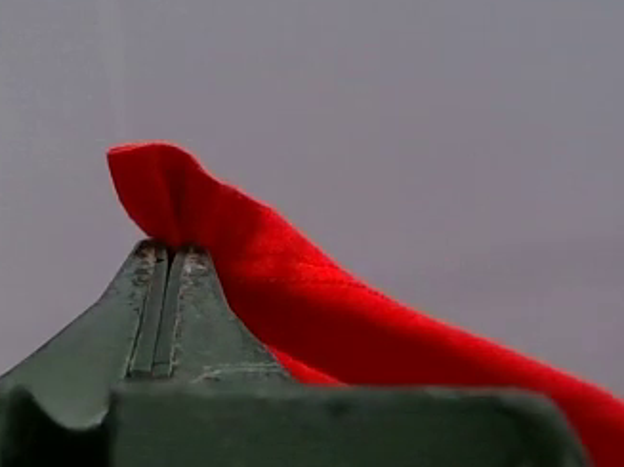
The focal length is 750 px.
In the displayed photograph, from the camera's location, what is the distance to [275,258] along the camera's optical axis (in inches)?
6.35

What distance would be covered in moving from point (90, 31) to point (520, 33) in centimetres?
36.5

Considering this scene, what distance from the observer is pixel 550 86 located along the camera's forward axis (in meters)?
0.685

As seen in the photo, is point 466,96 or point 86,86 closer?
point 86,86

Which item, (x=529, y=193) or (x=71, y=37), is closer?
(x=71, y=37)

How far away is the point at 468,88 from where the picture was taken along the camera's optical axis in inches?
26.19

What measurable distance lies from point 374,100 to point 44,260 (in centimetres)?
31.1

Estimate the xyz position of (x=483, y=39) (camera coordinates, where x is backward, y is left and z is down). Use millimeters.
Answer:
(-656, -145, -167)

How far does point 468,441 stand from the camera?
0.115ft

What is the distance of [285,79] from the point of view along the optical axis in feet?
2.034

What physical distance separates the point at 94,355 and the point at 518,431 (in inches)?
2.44

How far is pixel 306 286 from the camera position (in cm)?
16.2

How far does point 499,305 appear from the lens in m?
0.732

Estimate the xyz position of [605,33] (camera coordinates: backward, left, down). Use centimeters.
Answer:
(-68.4, -25.4, -17.6)

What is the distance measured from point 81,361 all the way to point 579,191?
2.270ft

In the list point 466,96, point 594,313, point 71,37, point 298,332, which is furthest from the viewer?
point 594,313

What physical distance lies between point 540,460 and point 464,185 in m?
0.669

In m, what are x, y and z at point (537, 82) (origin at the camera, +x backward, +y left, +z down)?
(-0.681, -0.194, -0.133)

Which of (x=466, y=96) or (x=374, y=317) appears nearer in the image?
(x=374, y=317)

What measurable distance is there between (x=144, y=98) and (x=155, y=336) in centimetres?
52.6

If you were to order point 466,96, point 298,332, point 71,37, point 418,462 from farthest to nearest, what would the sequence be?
1. point 466,96
2. point 71,37
3. point 298,332
4. point 418,462

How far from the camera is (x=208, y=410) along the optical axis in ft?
0.114

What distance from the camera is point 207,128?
61.4 centimetres
